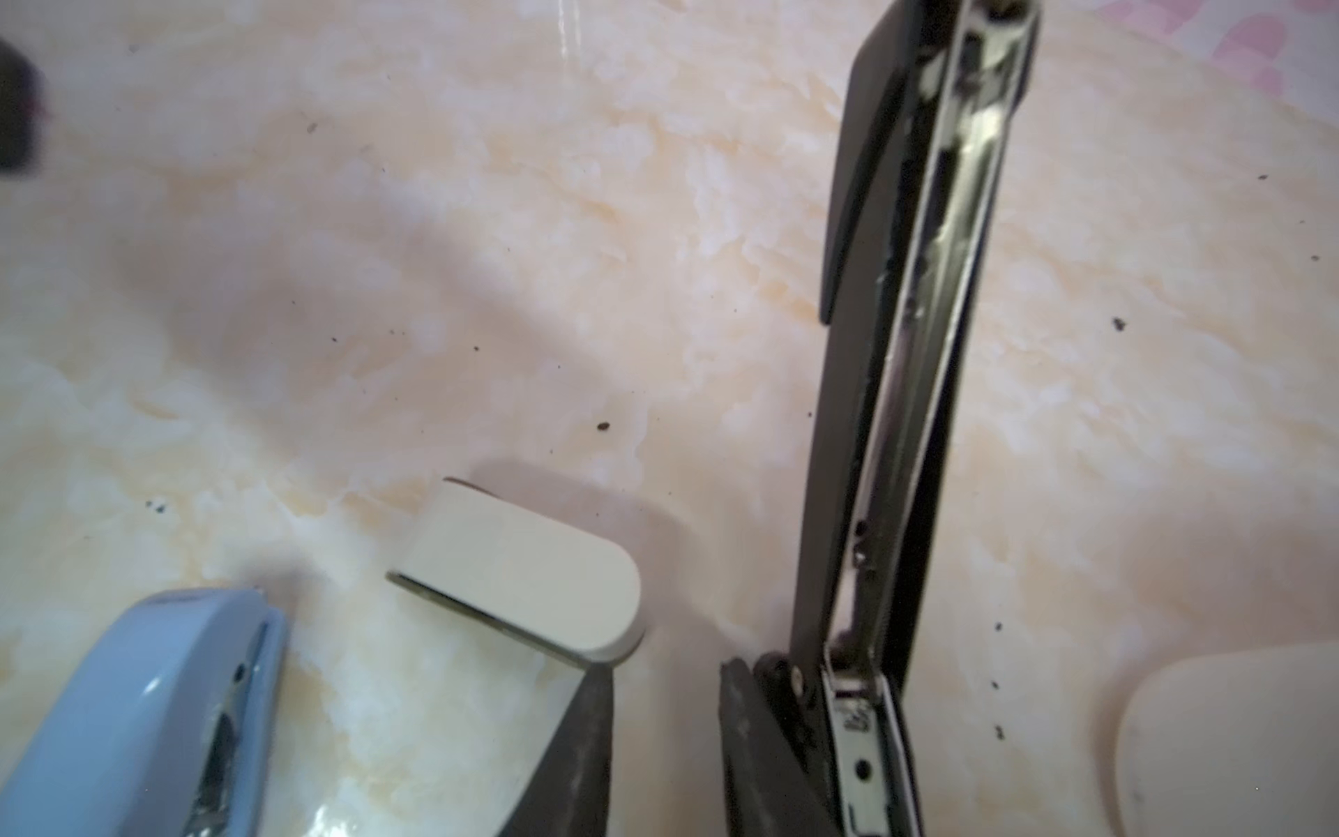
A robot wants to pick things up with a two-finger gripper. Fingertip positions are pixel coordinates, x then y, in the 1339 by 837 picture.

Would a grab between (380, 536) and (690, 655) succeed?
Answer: Yes

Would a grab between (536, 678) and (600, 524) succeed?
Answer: Yes

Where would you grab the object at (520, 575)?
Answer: [[495, 674], [573, 502]]

